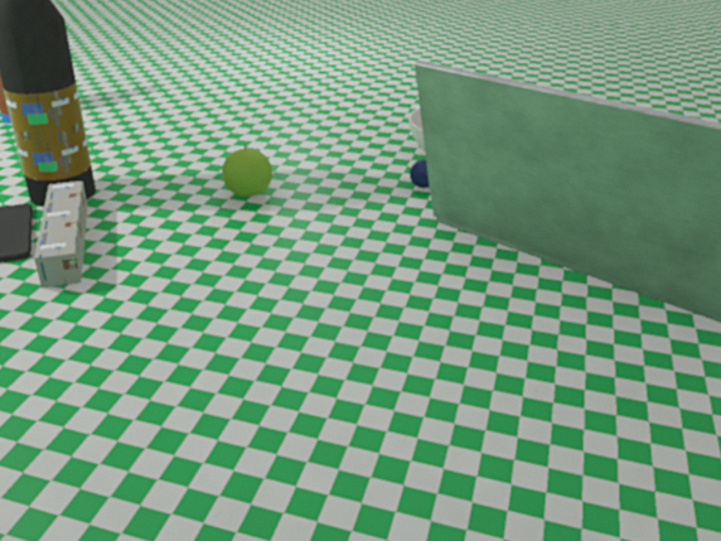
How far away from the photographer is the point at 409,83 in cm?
142.0

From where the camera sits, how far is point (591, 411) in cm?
62.7

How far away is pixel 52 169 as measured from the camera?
2.980 feet

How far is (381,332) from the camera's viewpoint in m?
0.717

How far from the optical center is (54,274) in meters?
0.767

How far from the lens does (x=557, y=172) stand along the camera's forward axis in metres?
0.743

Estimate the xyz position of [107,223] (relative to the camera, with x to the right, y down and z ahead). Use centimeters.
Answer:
(-32.2, -5.9, 90.1)

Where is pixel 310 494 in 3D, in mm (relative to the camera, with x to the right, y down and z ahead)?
(-38, 168, 541)

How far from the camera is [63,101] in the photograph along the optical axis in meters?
0.879

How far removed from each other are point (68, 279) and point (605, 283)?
1.935ft

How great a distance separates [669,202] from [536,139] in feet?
0.457

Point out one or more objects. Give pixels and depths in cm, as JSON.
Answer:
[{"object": "bottle", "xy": [38, 82], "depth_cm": 85.0}, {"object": "box", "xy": [62, 235], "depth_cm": 79.5}, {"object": "phone", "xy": [0, 235], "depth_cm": 85.4}, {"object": "laptop", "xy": [603, 186], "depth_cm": 71.9}]

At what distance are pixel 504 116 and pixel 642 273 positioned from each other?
0.715 ft

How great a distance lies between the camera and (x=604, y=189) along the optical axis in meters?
0.722
